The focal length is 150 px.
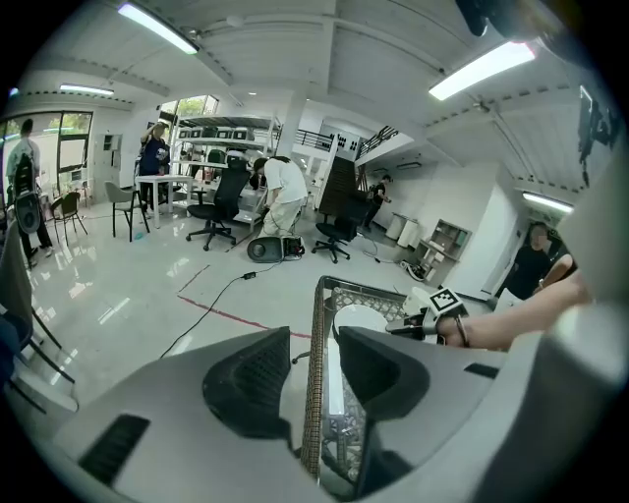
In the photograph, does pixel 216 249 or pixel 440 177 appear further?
pixel 440 177

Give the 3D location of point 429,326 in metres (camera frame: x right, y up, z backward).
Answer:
(0.254, -0.158, -0.255)

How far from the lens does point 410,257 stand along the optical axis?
3206 mm

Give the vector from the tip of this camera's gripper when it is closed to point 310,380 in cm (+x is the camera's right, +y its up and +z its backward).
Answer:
(-1.4, -20.1, -13.6)

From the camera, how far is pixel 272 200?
166.7 centimetres

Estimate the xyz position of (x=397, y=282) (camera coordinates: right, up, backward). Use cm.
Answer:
(144.4, -48.5, -232.7)

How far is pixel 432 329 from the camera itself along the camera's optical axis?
0.816 feet

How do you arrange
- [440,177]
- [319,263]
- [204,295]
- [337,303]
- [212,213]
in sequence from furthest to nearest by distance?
[440,177] > [319,263] > [212,213] > [204,295] > [337,303]

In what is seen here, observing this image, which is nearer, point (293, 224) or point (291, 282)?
point (291, 282)

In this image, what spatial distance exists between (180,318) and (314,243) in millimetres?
2330

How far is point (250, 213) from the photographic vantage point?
2.825m

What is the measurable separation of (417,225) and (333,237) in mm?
2782

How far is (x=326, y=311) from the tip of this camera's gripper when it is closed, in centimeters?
34.5

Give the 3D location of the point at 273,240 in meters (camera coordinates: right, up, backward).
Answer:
(-0.492, 0.175, -1.822)

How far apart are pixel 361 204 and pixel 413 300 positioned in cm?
207.7

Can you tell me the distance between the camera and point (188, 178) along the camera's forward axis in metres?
2.061

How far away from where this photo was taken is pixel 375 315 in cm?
40.8

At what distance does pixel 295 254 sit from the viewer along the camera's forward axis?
6.685ft

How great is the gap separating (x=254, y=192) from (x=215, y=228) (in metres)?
0.927

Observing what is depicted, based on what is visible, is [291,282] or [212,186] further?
[212,186]

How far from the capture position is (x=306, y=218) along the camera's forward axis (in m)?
3.331

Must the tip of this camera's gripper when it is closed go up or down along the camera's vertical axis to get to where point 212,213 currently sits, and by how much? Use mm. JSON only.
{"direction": "up", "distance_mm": 539}

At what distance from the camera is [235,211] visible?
183.1 cm

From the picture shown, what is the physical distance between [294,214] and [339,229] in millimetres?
851

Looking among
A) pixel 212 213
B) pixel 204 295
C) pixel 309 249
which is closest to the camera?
pixel 204 295

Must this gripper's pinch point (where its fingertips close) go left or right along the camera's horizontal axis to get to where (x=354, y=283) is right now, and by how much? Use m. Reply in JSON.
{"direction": "right", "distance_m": 0.158}

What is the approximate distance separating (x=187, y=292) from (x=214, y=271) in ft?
1.220
